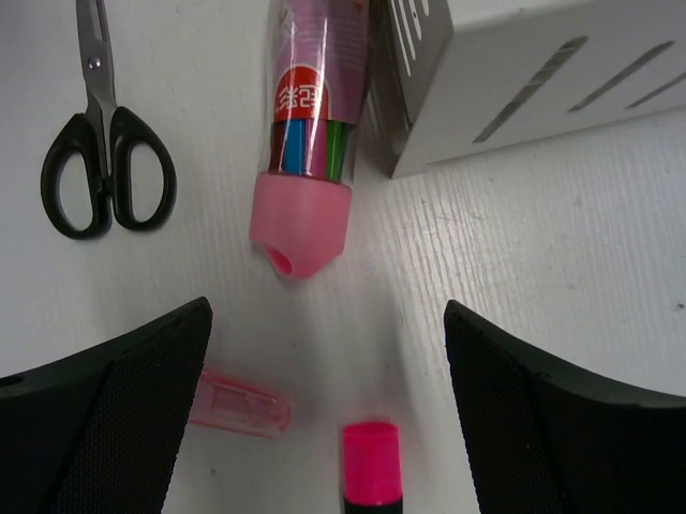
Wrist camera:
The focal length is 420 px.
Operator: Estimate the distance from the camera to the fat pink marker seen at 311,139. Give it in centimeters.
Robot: 16.6
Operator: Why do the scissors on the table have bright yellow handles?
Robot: The scissors' handles are actually black, not yellow.
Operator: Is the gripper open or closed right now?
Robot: It's open.
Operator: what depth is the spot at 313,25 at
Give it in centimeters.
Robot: 16.2
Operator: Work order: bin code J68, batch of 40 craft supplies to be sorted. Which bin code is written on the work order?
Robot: The bin code on the work order is J68.
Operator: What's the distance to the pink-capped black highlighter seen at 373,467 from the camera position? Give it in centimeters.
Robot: 18.8
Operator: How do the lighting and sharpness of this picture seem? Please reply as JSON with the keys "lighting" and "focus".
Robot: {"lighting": "dim, with soft shadows and darker corners", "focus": "slightly soft"}
